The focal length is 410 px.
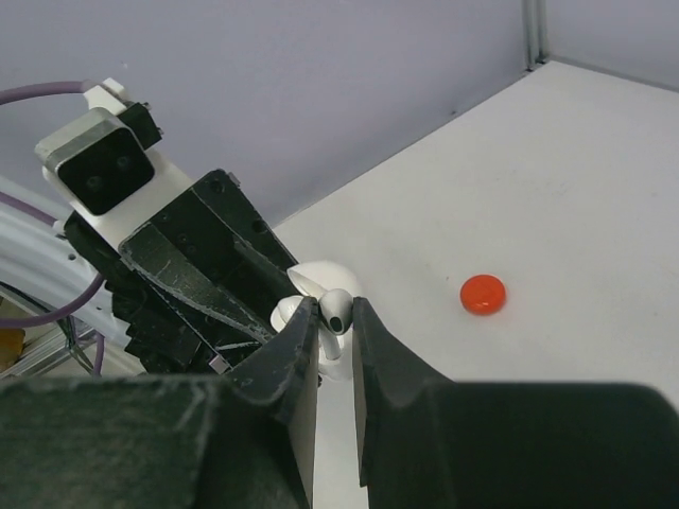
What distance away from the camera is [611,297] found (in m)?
0.417

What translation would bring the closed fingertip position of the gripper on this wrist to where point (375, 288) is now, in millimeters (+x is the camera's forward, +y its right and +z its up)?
(392, 46, -24)

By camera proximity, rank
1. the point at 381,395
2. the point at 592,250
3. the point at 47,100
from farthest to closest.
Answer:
the point at 47,100 → the point at 592,250 → the point at 381,395

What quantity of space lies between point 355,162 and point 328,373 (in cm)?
68.1

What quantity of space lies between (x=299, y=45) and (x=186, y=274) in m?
0.557

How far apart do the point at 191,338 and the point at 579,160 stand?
21.44 inches

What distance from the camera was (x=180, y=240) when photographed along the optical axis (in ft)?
0.744

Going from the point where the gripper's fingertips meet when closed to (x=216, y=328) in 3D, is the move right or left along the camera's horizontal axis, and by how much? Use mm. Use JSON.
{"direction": "left", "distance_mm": 67}

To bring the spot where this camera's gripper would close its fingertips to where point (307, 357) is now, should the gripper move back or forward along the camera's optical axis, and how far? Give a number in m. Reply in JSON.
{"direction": "back", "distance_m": 0.056}

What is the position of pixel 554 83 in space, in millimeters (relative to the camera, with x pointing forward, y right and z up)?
(696, 363, 296)

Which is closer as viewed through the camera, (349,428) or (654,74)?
(349,428)

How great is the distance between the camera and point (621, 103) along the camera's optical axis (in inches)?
23.66

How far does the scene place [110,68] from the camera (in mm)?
567

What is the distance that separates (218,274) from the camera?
0.236 metres

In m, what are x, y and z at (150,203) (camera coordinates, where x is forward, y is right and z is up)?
(0.232, -0.108, 0.031)

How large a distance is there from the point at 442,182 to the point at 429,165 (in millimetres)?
55

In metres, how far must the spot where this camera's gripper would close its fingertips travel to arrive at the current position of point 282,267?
0.068

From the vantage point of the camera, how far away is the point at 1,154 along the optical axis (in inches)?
22.04

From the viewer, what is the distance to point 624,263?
0.436 meters

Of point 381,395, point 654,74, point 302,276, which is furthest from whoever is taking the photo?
point 654,74

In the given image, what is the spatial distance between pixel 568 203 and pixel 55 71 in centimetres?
69.1

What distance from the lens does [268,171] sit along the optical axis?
75.0cm

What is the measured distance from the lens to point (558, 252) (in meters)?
0.474

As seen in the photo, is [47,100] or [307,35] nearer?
[47,100]

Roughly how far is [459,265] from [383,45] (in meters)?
0.418

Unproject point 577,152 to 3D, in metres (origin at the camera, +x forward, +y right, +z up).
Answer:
(0.569, 0.329, 0.146)
